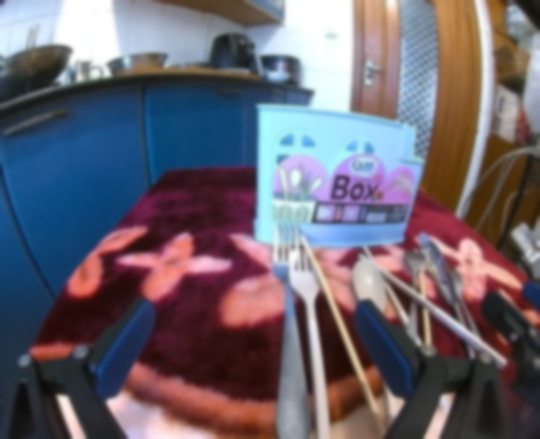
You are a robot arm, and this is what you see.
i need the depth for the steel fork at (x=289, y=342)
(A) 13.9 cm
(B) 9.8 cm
A

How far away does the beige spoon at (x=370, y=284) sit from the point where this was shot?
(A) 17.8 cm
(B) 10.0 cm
A

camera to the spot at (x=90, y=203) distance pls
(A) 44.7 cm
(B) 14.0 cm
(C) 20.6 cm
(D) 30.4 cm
A

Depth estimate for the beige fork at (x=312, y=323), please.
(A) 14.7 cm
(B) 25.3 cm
A

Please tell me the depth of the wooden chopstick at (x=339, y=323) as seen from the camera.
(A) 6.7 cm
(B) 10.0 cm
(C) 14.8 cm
C

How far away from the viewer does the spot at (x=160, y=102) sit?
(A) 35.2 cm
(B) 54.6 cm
B

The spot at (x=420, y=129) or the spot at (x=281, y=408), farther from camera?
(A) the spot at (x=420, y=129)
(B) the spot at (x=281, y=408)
A

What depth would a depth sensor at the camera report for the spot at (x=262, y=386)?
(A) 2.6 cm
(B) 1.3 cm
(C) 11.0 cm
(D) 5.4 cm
C

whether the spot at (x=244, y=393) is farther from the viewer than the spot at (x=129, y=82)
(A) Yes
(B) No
B

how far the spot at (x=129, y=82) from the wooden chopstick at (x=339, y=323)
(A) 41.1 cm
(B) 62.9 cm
B

